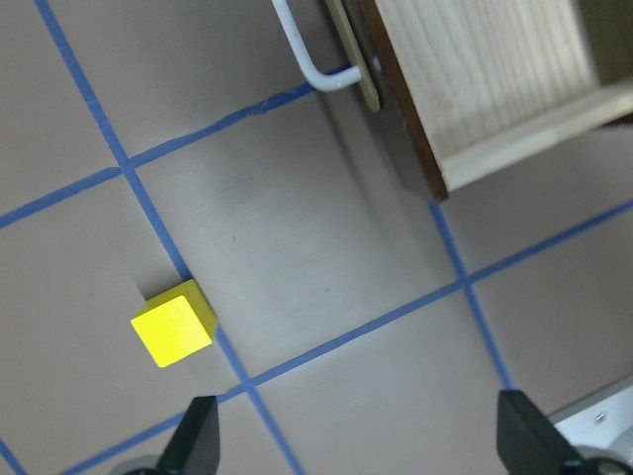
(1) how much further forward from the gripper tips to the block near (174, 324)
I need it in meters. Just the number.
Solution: 0.220
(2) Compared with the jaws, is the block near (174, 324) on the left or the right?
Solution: left
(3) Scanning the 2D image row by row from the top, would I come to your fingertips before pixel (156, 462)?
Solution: yes
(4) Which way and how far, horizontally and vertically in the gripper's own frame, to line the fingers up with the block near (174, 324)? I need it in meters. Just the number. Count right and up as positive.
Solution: -0.136, -0.039
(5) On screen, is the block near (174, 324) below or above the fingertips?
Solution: above
